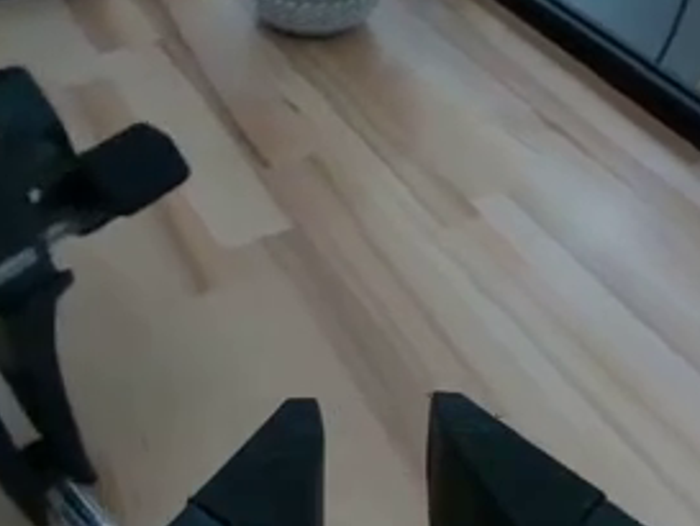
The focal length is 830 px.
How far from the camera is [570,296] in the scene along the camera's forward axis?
412 millimetres

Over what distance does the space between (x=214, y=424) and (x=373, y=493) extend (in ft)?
0.229

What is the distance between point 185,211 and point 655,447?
0.811ft

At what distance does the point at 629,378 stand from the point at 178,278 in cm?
21.0

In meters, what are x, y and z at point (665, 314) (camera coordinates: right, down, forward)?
(0.148, 0.025, 0.410)

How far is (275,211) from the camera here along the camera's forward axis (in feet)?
1.439

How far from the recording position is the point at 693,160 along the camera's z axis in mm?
507

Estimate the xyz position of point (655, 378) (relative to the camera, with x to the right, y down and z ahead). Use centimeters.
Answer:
(13.3, 5.1, 37.9)

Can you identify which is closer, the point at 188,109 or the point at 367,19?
the point at 188,109

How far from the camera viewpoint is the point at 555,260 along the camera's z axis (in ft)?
1.412

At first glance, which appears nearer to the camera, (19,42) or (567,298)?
(567,298)

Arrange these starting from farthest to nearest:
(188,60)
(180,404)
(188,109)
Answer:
(188,60)
(188,109)
(180,404)

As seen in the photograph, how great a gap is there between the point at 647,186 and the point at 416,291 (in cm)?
16.5

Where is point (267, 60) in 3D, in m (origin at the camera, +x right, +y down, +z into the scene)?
(-0.055, -0.132, 0.547)

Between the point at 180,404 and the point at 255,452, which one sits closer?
the point at 255,452

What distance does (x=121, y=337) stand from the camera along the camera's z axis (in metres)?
0.364

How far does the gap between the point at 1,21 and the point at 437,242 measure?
347 mm

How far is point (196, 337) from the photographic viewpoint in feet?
1.210

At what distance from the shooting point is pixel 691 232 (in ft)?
1.502

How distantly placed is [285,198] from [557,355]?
0.161m

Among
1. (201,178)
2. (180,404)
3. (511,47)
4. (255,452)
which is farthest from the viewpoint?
(511,47)

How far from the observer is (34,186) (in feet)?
0.874

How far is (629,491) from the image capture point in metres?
0.334
